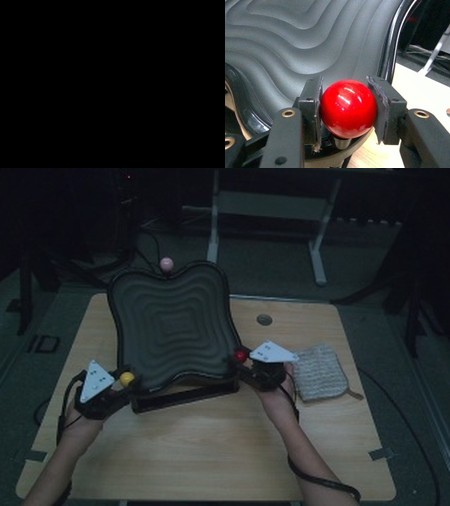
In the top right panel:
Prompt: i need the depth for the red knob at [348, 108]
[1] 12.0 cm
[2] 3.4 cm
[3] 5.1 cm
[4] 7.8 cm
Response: 4

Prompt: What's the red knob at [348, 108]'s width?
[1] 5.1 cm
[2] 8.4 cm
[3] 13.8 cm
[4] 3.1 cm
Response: 4

